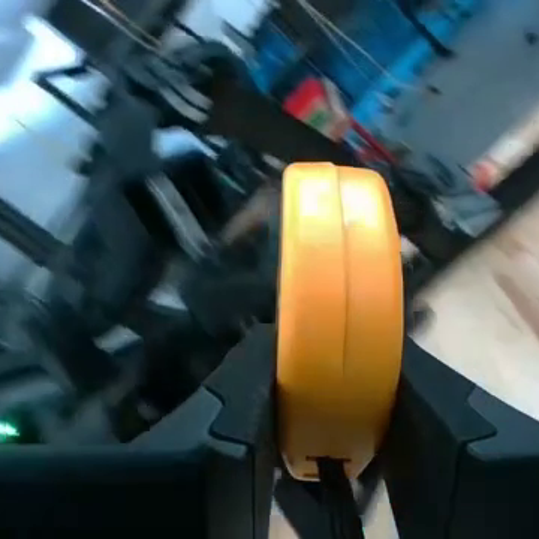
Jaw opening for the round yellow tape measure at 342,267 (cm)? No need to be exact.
My estimate is 2 cm.

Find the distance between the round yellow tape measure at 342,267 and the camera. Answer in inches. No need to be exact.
It's roughly 3 in from the lens.

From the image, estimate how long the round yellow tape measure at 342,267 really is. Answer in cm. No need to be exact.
Around 5 cm long.

